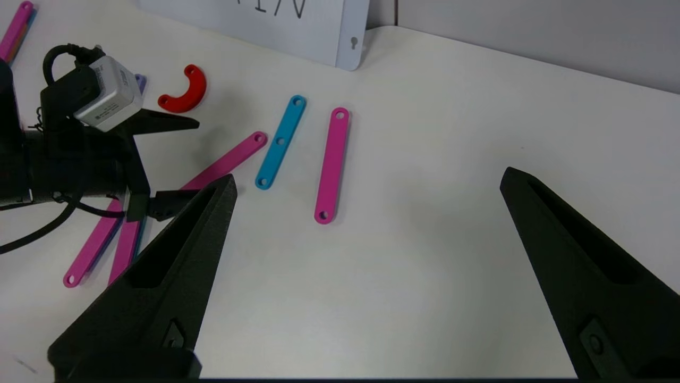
The point at <211, 23> has a depth from the camera of 45.2 cm.
Looking at the point at <370, 132> and the point at <408, 318>, what sits nearer the lens is the point at <408, 318>.
The point at <287, 109> is at a depth of 40.6 cm.
From where the picture was taken, the point at <341, 364> is about 33.6 cm away.
